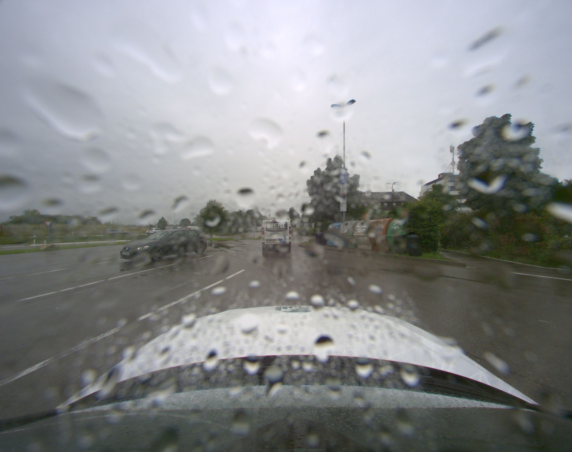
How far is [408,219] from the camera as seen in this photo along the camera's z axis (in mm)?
10199

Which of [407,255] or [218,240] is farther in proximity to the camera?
[218,240]

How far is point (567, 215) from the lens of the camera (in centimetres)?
676

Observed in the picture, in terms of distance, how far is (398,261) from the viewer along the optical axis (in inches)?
332

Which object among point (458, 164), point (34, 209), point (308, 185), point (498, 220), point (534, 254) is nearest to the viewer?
point (534, 254)

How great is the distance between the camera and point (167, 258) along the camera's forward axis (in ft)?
34.4

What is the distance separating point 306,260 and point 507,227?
10.4m

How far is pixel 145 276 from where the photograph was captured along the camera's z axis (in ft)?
22.6

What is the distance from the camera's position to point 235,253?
12.3 meters

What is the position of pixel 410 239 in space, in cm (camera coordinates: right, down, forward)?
(515, 62, 913)

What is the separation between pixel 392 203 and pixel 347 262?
5997cm

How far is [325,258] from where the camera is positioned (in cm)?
962

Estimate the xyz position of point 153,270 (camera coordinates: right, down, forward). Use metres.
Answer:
(-4.90, 1.62, 7.67)

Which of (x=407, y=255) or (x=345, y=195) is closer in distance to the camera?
(x=407, y=255)

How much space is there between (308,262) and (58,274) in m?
8.77

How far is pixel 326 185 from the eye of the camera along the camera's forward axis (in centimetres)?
2019

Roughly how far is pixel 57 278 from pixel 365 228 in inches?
508

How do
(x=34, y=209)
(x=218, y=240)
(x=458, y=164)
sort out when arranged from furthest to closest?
(x=34, y=209) → (x=218, y=240) → (x=458, y=164)

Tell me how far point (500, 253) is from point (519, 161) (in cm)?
441

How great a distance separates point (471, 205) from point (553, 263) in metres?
5.26

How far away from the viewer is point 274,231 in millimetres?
12995

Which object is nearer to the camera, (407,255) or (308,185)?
(407,255)

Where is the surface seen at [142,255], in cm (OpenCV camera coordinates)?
(-653, 134, 950)
